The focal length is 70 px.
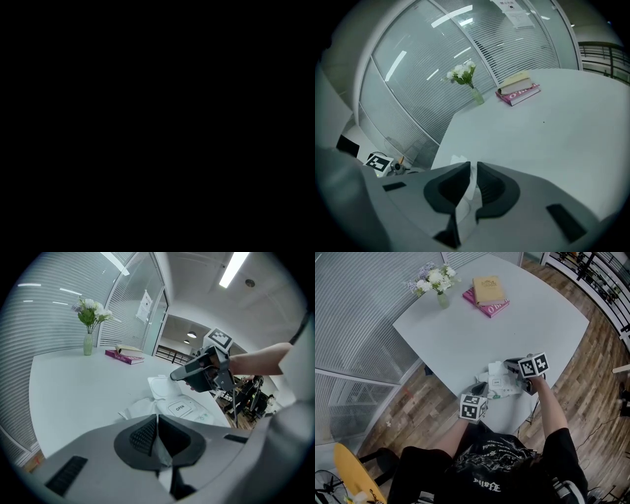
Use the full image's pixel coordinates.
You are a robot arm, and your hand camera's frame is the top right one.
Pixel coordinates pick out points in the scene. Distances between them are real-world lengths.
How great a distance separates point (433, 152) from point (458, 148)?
4.063ft

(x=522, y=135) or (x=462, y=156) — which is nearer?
(x=522, y=135)

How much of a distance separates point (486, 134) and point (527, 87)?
0.27 meters

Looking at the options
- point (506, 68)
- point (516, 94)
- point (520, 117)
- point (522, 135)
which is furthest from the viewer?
point (506, 68)

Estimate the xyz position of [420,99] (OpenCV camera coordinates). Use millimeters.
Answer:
(-634, -318, 746)

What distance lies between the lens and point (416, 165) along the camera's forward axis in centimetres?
145.1

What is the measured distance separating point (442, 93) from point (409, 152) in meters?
1.45

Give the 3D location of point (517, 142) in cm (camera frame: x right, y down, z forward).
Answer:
(10.7, 4.1, 16.5)

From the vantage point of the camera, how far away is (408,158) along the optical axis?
4.338 feet

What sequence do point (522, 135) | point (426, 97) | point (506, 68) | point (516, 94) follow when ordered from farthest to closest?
point (426, 97)
point (506, 68)
point (516, 94)
point (522, 135)

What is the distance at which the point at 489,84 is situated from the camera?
0.71m

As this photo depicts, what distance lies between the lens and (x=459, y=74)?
367 mm

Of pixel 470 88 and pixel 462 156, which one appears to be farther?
pixel 470 88

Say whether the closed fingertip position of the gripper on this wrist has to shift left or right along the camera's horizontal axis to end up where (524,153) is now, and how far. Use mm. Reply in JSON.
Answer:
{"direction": "right", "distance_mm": 115}

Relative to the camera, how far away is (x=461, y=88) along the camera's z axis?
2.376ft

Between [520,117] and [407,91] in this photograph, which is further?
[407,91]

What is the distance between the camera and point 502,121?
26.1cm

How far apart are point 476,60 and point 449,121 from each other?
745mm

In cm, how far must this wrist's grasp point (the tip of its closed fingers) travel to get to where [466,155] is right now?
14.1

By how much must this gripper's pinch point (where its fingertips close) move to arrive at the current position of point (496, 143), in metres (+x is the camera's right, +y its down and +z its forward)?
(0.072, -0.003, 0.096)

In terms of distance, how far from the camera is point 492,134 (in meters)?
0.24

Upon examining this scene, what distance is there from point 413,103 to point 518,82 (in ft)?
3.50

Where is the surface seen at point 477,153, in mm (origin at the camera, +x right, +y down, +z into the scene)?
(11, 82, 214)

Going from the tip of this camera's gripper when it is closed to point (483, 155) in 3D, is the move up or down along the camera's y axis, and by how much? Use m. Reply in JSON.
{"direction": "down", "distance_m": 0.026}

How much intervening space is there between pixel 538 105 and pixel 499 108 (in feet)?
0.56

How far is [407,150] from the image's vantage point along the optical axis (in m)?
1.18

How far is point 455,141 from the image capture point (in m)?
0.35
